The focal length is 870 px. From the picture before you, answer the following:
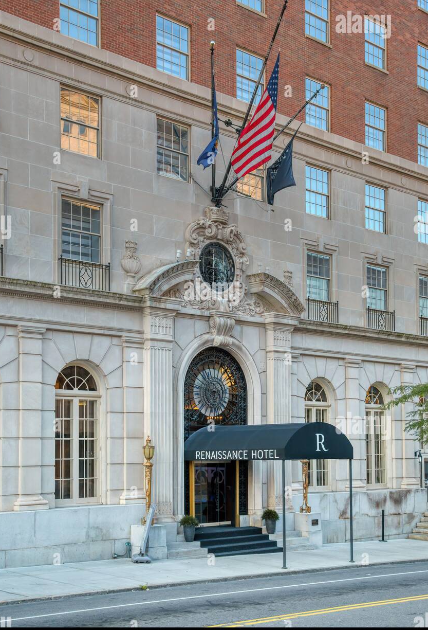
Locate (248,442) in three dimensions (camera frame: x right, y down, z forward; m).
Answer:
(0.98, 3.62, 24.79)

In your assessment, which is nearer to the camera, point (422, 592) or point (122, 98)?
point (422, 592)

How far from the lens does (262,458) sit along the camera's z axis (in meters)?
24.0

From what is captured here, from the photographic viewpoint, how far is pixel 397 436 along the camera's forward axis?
3373cm

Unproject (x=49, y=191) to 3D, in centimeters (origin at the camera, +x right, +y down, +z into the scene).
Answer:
(-440, -332, 2340)

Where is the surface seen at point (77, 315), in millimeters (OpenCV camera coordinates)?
(-3688, 0, 23570)

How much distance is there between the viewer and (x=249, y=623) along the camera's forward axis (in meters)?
13.8

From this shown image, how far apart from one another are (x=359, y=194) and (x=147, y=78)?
10.8 meters

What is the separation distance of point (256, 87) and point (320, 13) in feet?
28.3

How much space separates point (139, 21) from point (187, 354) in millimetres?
10065

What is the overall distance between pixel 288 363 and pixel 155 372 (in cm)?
584

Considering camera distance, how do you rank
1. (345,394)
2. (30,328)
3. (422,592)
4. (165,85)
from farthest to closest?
(345,394), (165,85), (30,328), (422,592)

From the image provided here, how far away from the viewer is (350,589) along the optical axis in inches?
724

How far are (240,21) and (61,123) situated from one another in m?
8.86

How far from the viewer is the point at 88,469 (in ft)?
78.2

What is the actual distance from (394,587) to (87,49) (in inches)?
638

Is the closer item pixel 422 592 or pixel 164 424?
pixel 422 592

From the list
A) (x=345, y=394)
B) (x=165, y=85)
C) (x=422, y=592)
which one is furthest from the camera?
(x=345, y=394)

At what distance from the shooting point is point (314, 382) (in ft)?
102

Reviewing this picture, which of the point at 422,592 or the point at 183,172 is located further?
the point at 183,172

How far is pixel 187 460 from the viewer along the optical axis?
25789 mm

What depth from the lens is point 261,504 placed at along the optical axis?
27.5 meters

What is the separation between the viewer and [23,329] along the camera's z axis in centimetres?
2219
